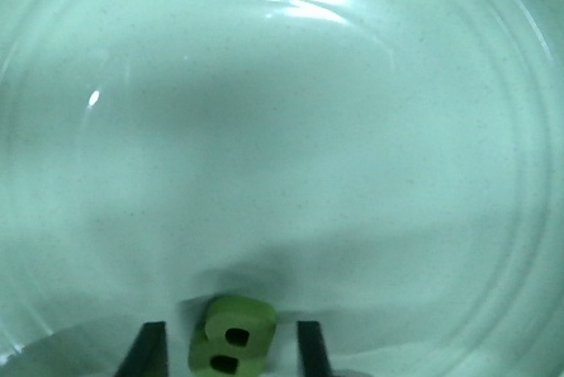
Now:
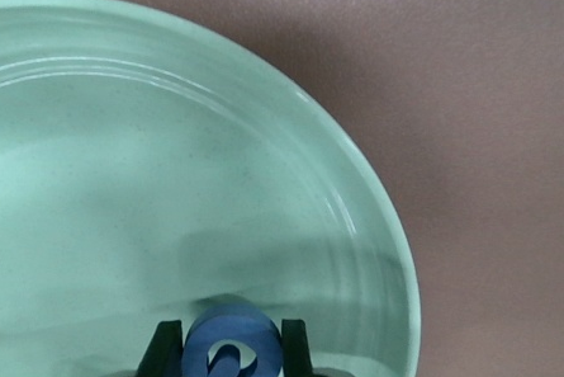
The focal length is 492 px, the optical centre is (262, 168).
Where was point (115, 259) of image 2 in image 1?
[274, 147]
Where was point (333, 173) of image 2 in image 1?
[541, 15]
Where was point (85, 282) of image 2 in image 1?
[239, 176]
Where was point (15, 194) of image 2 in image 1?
[166, 76]
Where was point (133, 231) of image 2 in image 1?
[295, 112]
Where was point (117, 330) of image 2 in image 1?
[271, 231]
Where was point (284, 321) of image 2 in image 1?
on the gripper
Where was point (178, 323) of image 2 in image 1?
on the gripper
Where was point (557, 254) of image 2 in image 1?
out of view
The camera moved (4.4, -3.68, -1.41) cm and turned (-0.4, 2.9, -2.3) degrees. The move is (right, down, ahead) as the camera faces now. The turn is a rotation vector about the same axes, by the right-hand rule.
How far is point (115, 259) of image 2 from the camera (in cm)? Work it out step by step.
In image 1: (274, 147)
Lens distortion: small
Without the rotation = (274, 147) rotated by (0.4, -2.9, 2.3) degrees = (250, 144)
Shift in x = 250 − 115 = 135 px
Pixels from centre = 250 − 262 = -12 px
Depth = (focal length × move right − pixels from centre × move ahead) ÷ shift = (492 × 4.4 − (-12) × (-1.41)) ÷ 135 = (2164.8 − 16.92) ÷ 135 = 2147.88 ÷ 135 = 15.9 cm
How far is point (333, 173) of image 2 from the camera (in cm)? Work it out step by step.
In image 1: (541, 15)
Lens distortion: small
Without the rotation = (541, 15) rotated by (0.4, -2.9, 2.3) degrees = (515, 26)
Shift in x = 515 − 333 = 182 px
Pixels from centre = 515 − 262 = 253 px
Depth = (focal length × move right − pixels from centre × move ahead) ÷ shift = (492 × 4.4 − 253 × (-1.41)) ÷ 182 = (2164.8 − (-356.73)) ÷ 182 = 2521.53 ÷ 182 = 13.9 cm
